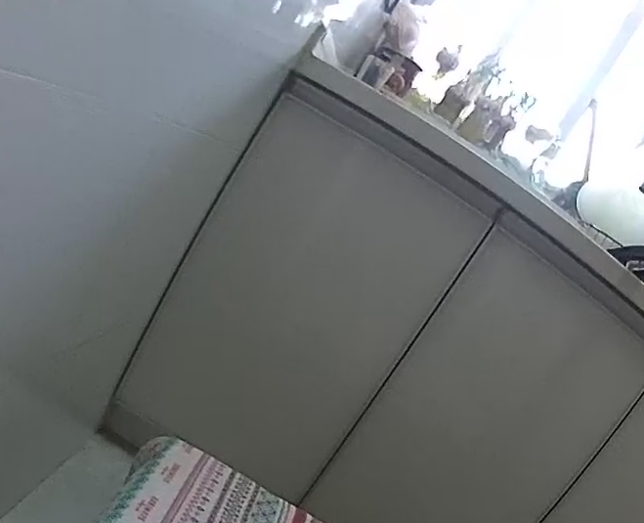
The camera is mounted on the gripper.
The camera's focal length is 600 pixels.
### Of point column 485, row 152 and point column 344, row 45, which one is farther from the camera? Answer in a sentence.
Depth comparison of point column 344, row 45 and point column 485, row 152: the farther is point column 485, row 152.

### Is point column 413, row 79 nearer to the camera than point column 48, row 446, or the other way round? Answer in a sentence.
Out of point column 48, row 446 and point column 413, row 79, closest to the camera is point column 48, row 446.

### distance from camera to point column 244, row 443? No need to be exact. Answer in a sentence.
By my estimate, point column 244, row 443 is 104 cm from the camera.

